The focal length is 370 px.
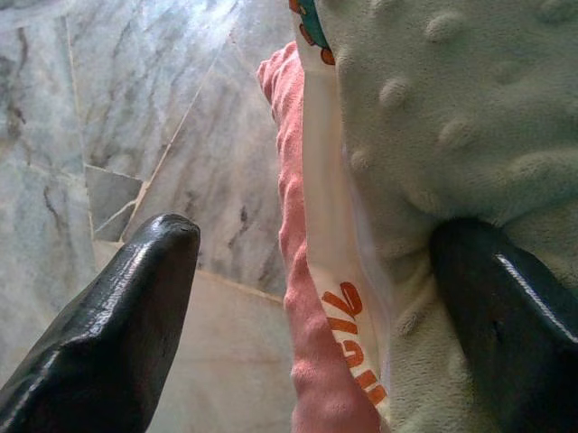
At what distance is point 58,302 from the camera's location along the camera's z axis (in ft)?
1.63

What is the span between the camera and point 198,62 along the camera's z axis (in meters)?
0.64

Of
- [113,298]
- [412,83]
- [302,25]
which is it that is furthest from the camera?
[302,25]

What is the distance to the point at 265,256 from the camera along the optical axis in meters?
0.50

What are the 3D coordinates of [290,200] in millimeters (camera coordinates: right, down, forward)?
(-2, -8, 183)

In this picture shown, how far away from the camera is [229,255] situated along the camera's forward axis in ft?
1.66

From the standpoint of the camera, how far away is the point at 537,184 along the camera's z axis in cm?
7.8

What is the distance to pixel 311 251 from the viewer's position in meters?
0.13

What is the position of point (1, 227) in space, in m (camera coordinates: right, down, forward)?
(-0.432, 0.017, 0.543)

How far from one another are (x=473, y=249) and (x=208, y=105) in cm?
58.1

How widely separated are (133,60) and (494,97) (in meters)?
0.70

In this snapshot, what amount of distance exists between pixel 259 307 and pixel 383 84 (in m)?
0.42

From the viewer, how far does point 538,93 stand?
80 mm

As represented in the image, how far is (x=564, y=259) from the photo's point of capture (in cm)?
7.9

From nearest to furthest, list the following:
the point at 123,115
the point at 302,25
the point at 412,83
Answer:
the point at 412,83, the point at 302,25, the point at 123,115

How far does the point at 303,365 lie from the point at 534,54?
0.12 meters

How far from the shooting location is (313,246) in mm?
128

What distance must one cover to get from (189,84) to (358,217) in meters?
0.59

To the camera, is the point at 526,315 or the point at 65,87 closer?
the point at 526,315

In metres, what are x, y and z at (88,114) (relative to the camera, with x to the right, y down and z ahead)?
(-0.343, -0.171, 0.613)

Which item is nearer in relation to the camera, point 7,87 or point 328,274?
point 328,274

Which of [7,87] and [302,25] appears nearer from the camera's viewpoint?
[302,25]
